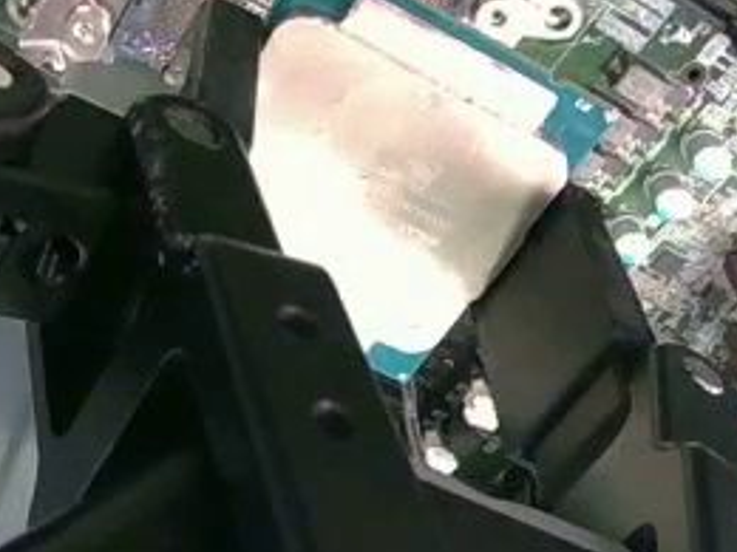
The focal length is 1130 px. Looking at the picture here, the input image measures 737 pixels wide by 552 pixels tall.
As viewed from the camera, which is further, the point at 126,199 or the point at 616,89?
the point at 616,89

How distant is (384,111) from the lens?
0.453 ft

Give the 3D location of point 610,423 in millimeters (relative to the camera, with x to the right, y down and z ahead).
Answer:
(26, 15, 121)

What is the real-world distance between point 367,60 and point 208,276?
0.057m

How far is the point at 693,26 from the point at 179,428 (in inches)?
7.03

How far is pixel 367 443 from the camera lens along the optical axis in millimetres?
79

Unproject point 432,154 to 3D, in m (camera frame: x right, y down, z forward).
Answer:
(0.008, -0.015, 0.140)

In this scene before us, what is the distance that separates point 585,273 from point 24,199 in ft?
0.220

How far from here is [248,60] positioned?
130 millimetres

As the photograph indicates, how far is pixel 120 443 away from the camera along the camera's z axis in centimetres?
9.3

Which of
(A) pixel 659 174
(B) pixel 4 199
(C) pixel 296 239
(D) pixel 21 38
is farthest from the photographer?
(A) pixel 659 174

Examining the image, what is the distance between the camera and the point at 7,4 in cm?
23.0

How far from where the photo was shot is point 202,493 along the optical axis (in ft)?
0.257

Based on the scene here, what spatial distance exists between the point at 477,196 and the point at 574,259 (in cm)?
1.5

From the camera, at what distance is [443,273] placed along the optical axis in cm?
14.9

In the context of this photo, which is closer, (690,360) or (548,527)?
(548,527)

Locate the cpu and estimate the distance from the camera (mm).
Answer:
(403, 182), 141 mm

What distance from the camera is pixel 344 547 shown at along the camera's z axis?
6.9 centimetres
